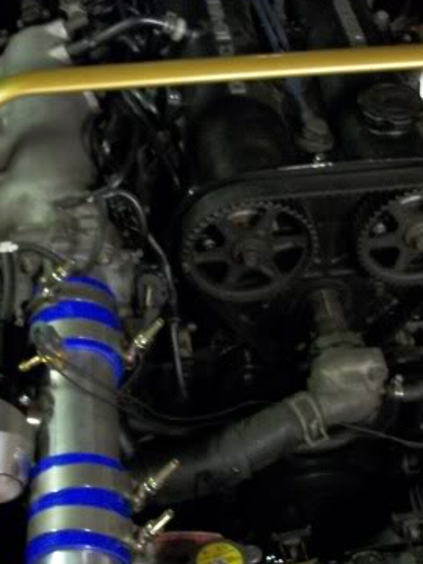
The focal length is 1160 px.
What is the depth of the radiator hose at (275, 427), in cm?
96.4
